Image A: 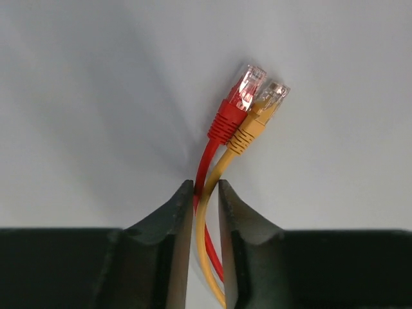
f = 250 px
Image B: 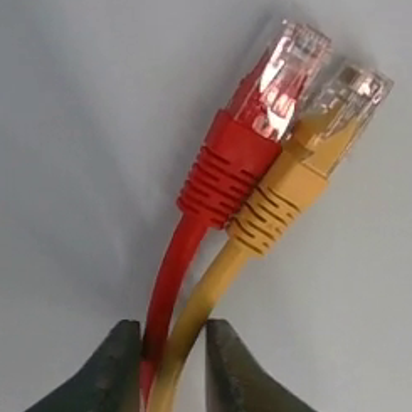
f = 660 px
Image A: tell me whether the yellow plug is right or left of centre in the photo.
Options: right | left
right
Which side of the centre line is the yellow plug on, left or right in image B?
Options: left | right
right
